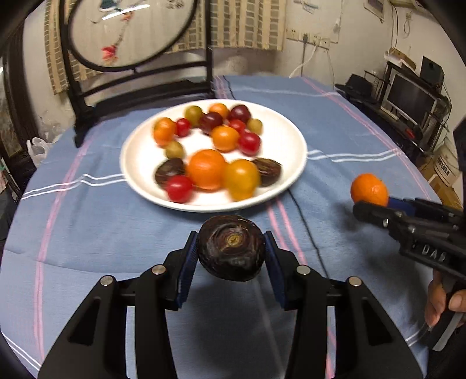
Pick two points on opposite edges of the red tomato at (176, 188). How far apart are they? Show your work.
Real size ≈ 2.8 cm
Opposite edges: (165, 185), (192, 192)
Size in the image = √((192 - 165)² + (192 - 185)²) = 28 px
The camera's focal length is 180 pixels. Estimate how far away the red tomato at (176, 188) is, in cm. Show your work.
Depth = focal length · real size / size in the image = 180 · 2.8 / 28 = 18.0 cm
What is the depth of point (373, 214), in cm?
11.5
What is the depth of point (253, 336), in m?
0.111
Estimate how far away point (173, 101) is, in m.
0.394
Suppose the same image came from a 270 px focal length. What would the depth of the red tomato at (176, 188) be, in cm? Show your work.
Depth = focal length · real size / size in the image = 270 · 2.8 / 28 = 27.0 cm
